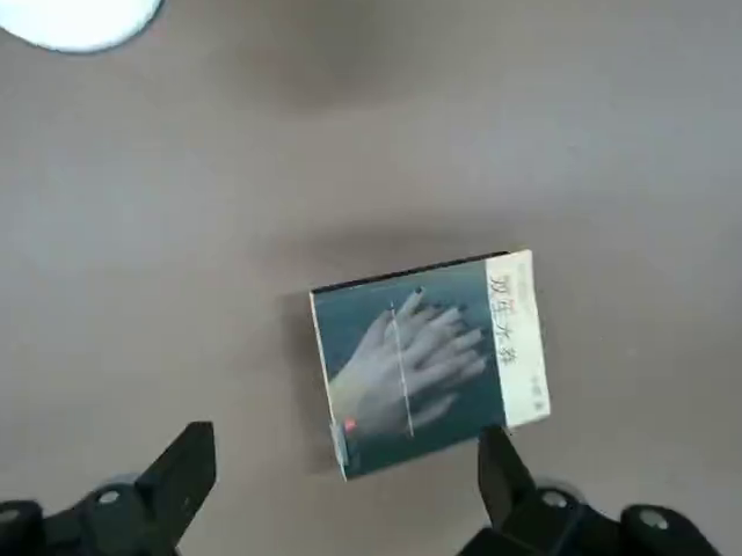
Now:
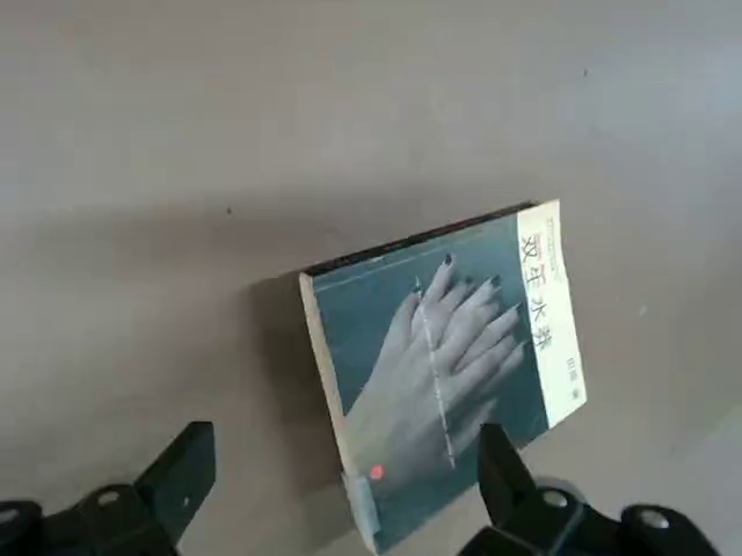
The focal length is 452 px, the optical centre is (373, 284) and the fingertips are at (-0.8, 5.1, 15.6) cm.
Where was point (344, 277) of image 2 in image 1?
[336, 296]
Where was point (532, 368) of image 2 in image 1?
[494, 378]
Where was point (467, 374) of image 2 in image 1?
[430, 372]
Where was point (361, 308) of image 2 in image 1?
[346, 317]
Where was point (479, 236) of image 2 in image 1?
[450, 274]
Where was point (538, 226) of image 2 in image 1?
[508, 270]
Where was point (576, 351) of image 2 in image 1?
[542, 372]
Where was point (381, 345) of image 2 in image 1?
[359, 343]
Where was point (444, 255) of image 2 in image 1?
[415, 286]
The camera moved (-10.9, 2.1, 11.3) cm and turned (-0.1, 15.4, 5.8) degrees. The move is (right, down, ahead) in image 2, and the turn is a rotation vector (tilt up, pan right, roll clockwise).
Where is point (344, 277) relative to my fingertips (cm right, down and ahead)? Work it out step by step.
Same point in image 1: (336, 296)
Lens distortion: small
Corrected for the turn = (336, 296) rotated by (0.1, -15.4, -5.8) degrees = (209, 306)
Shift in x = 209 - 344 = -135 px
Pixels from centre = 209 - 373 = -164 px
Depth = (focal length * move right - pixels from centre * move ahead) / shift = (452 * (-10.9) - (-164) * 11.3) / (-135) = (-4926.8 - (-1853.2)) / (-135) = -3073.6 / (-135) = 22.8 cm
Right of the camera = (x - centre x) * depth / focal length = (344 - 373) * 22.8 / 452 = -1.5 cm
Down from the camera = (y - centre y) * depth / focal length = (277 - 284) * 22.8 / 452 = -0.4 cm
From the fingertips = (right, down, depth) - fingertips = (-1.5, -0.4, 22.8) - (-0.8, 5.1, 15.6) = (-0.7, -5.5, 7.2) cm
Between the fingers? no
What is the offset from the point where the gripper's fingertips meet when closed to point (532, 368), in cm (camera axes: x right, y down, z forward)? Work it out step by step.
Same point in image 1: (494, 378)
Lens distortion: small
Corrected for the turn = (494, 378) rotated by (0.1, -15.4, -5.8) degrees = (378, 368)
Shift in x = 378 - 532 = -154 px
Pixels from centre = 378 - 373 = 5 px
Depth = (focal length * move right - pixels from centre * move ahead) / shift = (452 * (-10.9) - 5 * 11.3) / (-154) = (-4926.8 - 56.5) / (-154) = -4983.3 / (-154) = 32.4 cm
Right of the camera = (x - centre x) * depth / focal length = (532 - 373) * 32.4 / 452 = 11.4 cm
Down from the camera = (y - centre y) * depth / focal length = (368 - 284) * 32.4 / 452 = 6.0 cm
From the fingertips = (right, down, depth) - fingertips = (11.4, 6.0, 32.4) - (-0.8, 5.1, 15.6) = (12.2, 0.9, 16.8) cm
Between the fingers? no
